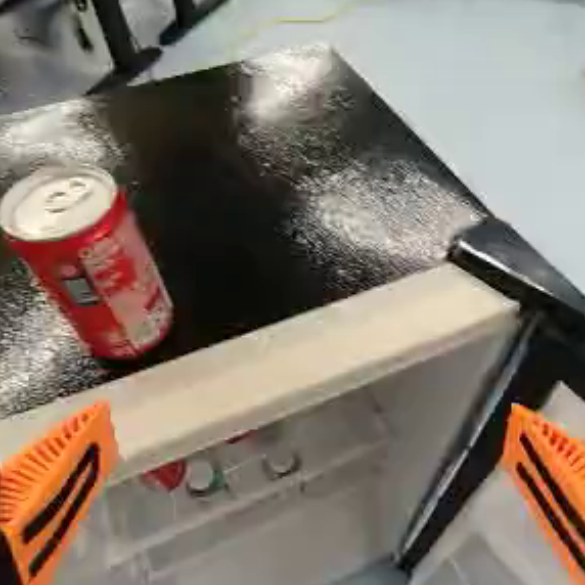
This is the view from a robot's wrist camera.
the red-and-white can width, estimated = 5.4 centimetres
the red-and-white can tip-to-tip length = 11.3 centimetres
